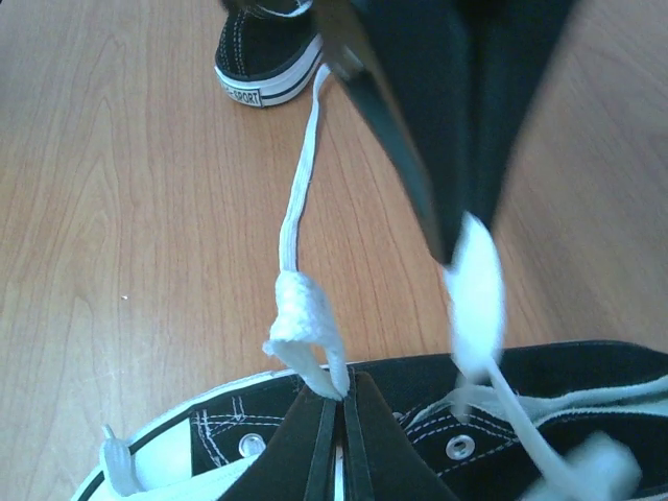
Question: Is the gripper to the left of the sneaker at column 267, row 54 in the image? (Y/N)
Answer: N.

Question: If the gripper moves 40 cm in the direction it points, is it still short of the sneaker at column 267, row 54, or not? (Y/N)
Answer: N.

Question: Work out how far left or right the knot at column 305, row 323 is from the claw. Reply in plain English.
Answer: It comes to 0.5 cm left.

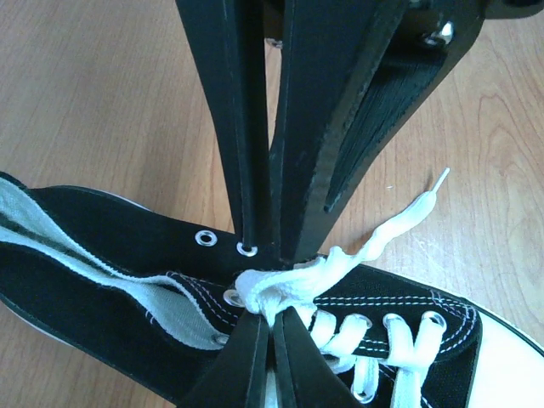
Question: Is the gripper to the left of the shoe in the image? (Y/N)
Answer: N.

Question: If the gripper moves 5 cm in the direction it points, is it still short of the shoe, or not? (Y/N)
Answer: N.

